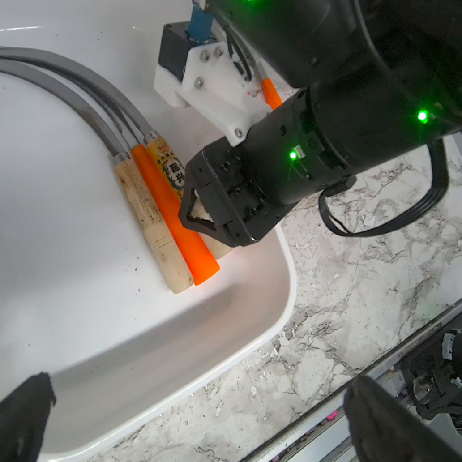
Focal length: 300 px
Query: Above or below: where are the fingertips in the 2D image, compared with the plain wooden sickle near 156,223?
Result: below
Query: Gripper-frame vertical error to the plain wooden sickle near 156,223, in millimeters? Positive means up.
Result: -45
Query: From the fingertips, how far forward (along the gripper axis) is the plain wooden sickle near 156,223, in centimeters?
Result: 18.8
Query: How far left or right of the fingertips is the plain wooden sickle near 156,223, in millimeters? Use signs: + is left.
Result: 34
